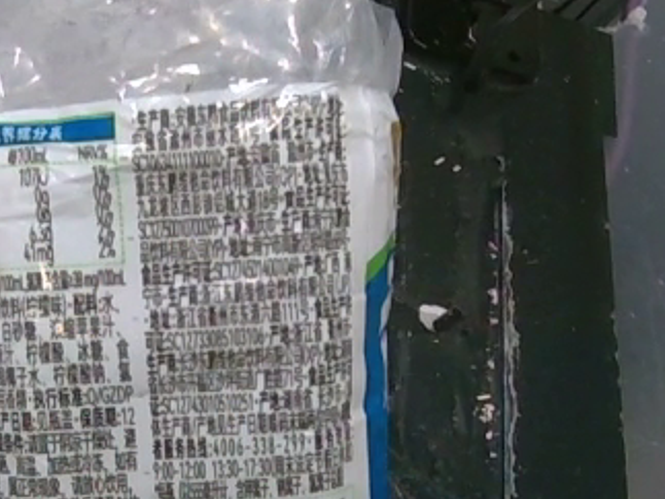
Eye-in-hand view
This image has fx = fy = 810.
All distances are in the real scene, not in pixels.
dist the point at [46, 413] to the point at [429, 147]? Straight line: 31.1 centimetres.
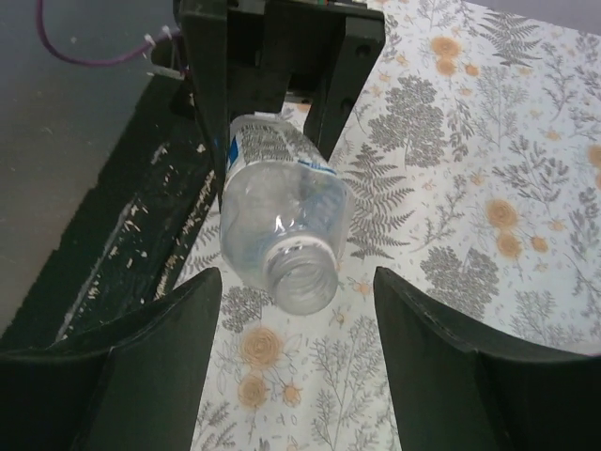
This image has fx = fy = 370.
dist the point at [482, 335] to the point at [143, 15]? Straight line: 64.3 centimetres.
